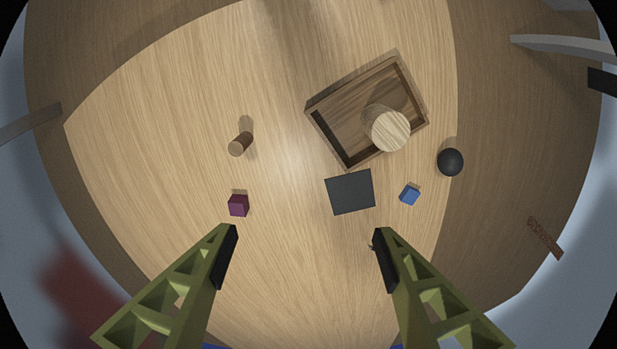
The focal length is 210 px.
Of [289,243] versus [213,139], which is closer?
[213,139]

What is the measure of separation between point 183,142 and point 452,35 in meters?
0.562

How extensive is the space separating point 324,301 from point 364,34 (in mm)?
740

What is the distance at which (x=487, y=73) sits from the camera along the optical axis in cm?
82.5

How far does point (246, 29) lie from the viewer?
0.268 metres

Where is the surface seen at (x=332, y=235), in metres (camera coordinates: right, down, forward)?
(0.055, 0.142, 0.457)

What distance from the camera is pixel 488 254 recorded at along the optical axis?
62.49 inches

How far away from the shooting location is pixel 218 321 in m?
0.787

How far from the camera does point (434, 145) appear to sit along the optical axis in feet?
1.145

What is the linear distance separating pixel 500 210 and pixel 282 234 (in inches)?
80.32

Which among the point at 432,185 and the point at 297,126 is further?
the point at 432,185

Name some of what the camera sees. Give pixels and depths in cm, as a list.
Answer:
- tile (351,192): 39.9 cm
- tray (353,102): 32.0 cm
- block (239,205): 38.3 cm
- ball (450,162): 31.1 cm
- cylinder (385,126): 25.7 cm

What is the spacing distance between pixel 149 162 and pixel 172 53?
10.10 inches

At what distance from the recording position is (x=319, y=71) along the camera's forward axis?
0.301m

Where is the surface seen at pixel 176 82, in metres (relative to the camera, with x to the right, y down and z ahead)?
(-0.251, -0.175, 0.306)

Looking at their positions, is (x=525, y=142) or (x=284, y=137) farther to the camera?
(x=525, y=142)

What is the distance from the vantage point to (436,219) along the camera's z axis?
1.417ft

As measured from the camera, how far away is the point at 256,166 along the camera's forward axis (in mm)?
383
